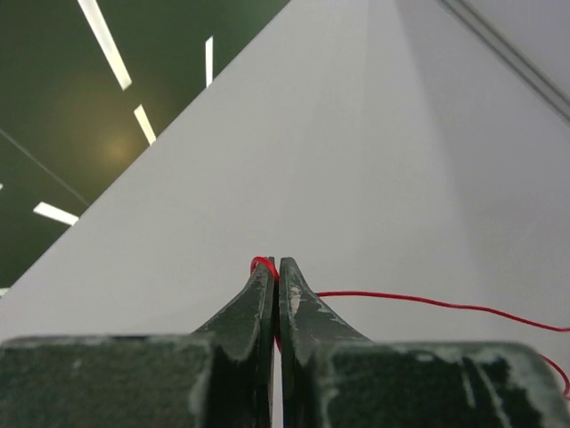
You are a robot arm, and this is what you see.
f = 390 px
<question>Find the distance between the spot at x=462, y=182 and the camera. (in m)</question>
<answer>The spot at x=462, y=182 sits about 0.80 m away.</answer>
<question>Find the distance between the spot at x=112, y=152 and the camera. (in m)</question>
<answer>The spot at x=112, y=152 sits about 2.54 m away.</answer>
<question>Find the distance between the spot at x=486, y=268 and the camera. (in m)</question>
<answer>The spot at x=486, y=268 sits about 0.78 m away.</answer>
